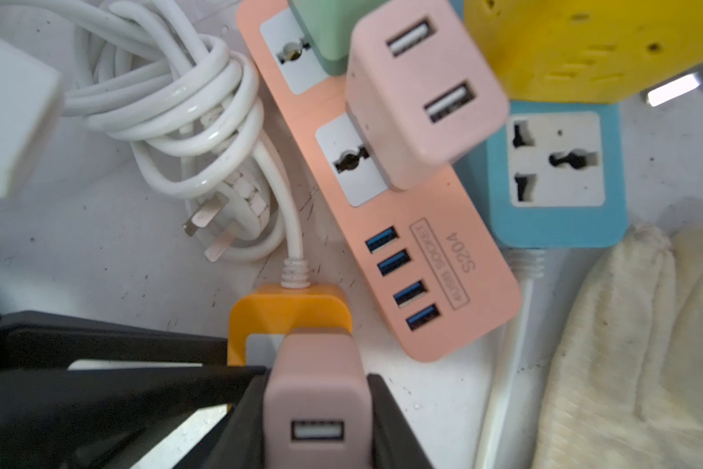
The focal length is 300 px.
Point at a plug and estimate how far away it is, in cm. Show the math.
Location: (316, 427)
Edges: (263, 412), (371, 411)
Apparent span = sqrt((371 - 263)^2 + (412 - 411)^2) = 108 px
Actual span ≈ 2.5 cm
Distance = focal length * actual span / apparent span = 300 * 2.5 / 108 = 6.9 cm
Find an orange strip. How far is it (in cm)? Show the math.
Location: (288, 313)
Edges: (228, 332), (344, 298)
Apparent span = sqrt((344 - 228)^2 + (332 - 298)^2) = 121 px
Actual span ≈ 4.7 cm
Distance = focal length * actual span / apparent span = 300 * 4.7 / 121 = 11.7 cm
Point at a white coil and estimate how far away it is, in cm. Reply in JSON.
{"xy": [181, 91], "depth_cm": 11.4}
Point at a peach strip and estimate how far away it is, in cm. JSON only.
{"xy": [378, 239], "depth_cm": 12.0}
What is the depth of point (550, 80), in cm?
9.7
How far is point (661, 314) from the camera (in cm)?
12.3
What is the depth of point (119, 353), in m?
0.106
